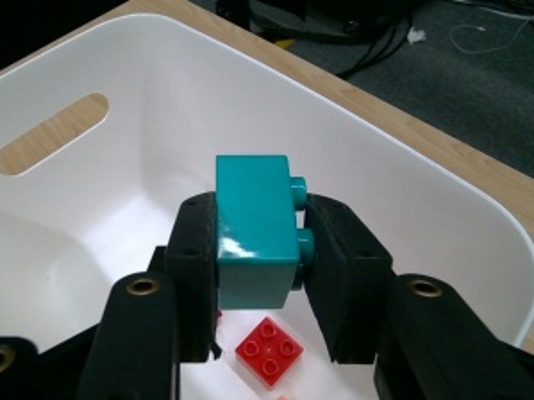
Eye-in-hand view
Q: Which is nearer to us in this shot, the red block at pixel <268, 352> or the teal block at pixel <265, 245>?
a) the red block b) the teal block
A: b
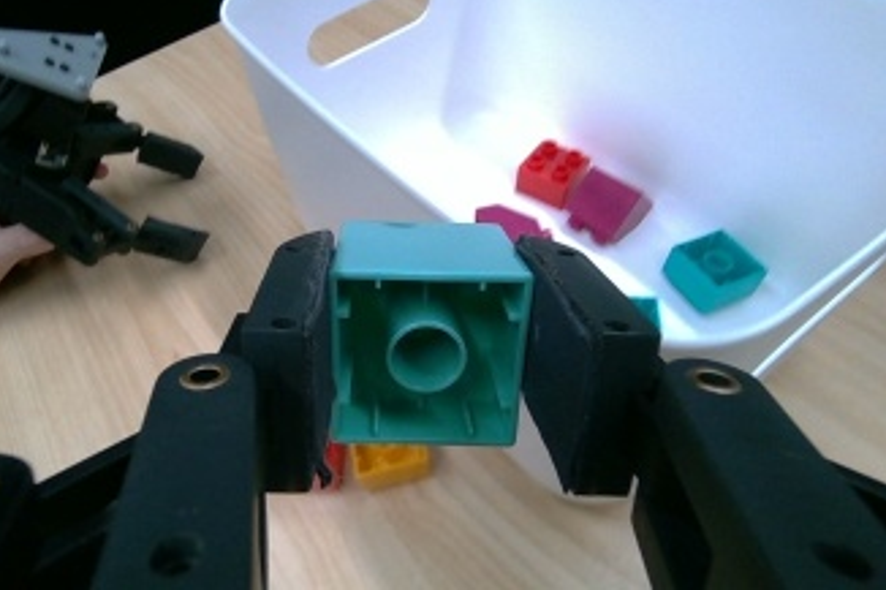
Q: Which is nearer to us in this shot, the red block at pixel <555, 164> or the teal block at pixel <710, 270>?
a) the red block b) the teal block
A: b
